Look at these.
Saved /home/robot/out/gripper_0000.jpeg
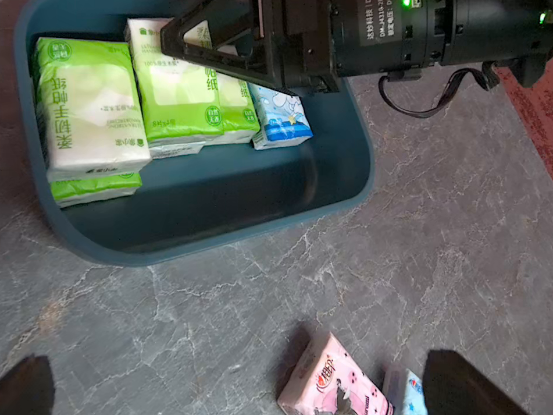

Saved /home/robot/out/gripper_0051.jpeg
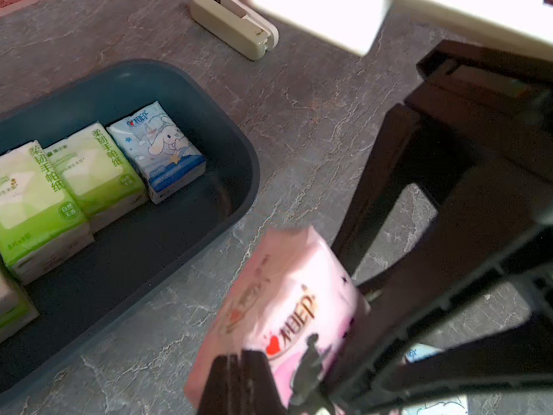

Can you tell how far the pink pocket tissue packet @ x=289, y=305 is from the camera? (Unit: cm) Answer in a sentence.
The pink pocket tissue packet @ x=289, y=305 is at a depth of 10.8 centimetres.
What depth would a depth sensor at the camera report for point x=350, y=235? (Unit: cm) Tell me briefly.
The distance from the camera to point x=350, y=235 is 14.3 centimetres.
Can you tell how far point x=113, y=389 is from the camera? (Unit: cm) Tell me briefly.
The camera is separated from point x=113, y=389 by 27.0 centimetres.
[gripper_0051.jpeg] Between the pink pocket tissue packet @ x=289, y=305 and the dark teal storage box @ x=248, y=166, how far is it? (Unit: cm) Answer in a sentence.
Measured point to point, the dark teal storage box @ x=248, y=166 and the pink pocket tissue packet @ x=289, y=305 are 20.3 centimetres apart.
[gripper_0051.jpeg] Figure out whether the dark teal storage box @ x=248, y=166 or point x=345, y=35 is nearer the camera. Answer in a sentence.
Of the dark teal storage box @ x=248, y=166 and point x=345, y=35, the one nearer the lens is point x=345, y=35.
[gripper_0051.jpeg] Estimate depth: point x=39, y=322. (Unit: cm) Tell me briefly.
Measured from the camera, point x=39, y=322 is 27.1 centimetres away.
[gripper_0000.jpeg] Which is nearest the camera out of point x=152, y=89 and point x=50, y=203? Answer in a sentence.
Of point x=152, y=89 and point x=50, y=203, the one in front from the camera's view is point x=50, y=203.
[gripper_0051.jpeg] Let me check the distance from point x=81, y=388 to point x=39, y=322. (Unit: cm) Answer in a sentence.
The segment joining point x=81, y=388 and point x=39, y=322 has a length of 5.2 centimetres.
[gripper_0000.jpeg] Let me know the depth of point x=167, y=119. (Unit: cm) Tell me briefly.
Point x=167, y=119 has a depth from the camera of 22.6 centimetres.
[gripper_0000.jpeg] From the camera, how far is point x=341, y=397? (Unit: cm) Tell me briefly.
Point x=341, y=397 lies at roughly 28.5 centimetres from the camera.
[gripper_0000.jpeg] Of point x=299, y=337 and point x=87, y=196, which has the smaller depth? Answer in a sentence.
Comparing point x=299, y=337 with point x=87, y=196, the nearer to the camera is point x=87, y=196.
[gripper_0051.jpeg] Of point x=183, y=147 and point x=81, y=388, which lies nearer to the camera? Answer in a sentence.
Between point x=183, y=147 and point x=81, y=388, the lens is nearest to point x=81, y=388.
